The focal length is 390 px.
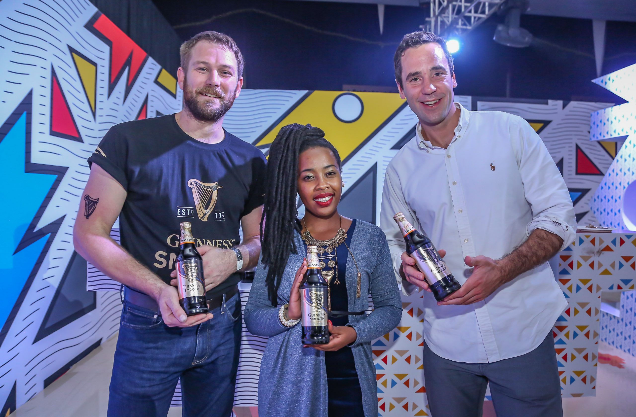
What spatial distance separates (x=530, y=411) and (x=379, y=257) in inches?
27.8

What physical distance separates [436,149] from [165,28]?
4856 mm

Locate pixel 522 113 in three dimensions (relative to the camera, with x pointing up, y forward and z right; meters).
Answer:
(1.30, 5.37, 2.79)

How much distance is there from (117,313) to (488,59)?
20.7 feet

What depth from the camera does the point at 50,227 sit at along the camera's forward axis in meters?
3.01

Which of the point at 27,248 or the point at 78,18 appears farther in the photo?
the point at 78,18

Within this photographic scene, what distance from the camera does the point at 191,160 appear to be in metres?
1.47

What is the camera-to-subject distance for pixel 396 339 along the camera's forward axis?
1995 millimetres

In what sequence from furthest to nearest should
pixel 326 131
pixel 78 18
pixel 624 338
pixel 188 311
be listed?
pixel 326 131
pixel 624 338
pixel 78 18
pixel 188 311

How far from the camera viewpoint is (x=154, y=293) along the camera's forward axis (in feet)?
3.96

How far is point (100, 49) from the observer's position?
3590mm

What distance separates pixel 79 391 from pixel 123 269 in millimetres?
2336

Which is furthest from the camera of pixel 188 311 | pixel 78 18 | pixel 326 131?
pixel 326 131

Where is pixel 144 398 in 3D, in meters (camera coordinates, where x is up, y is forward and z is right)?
(-0.64, 1.33, -0.59)

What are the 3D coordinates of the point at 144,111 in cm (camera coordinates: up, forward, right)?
(109, 441, -195)

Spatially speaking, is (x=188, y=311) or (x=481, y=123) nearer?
(x=188, y=311)

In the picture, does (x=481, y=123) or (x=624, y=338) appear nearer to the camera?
(x=481, y=123)

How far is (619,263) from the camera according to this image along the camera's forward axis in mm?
2287

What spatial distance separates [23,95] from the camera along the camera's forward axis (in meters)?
2.69

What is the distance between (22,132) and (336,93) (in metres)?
3.42

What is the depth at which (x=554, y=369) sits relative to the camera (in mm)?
1349

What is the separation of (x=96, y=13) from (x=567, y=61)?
658cm

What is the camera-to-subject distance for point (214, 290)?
141cm
